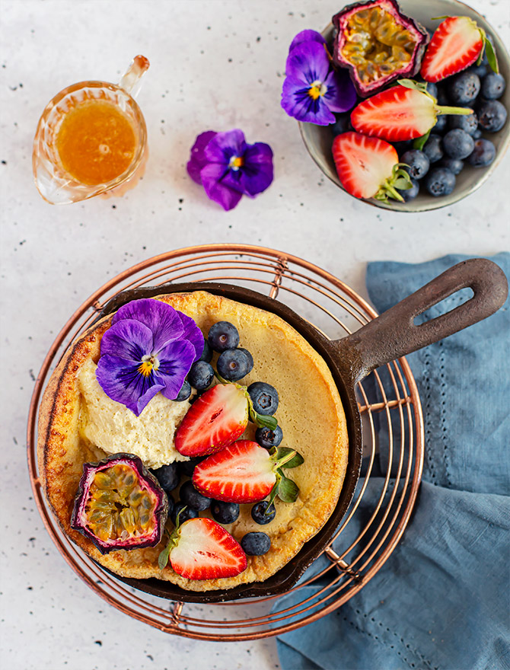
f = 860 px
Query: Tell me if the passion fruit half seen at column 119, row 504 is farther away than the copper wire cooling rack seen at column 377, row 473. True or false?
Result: False
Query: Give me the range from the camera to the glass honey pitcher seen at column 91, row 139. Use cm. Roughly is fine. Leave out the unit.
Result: 44
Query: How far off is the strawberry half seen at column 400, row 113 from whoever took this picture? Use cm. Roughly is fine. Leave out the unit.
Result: 43
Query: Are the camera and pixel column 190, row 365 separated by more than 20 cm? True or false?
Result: True
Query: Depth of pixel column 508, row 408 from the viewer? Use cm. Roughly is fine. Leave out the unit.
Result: 44
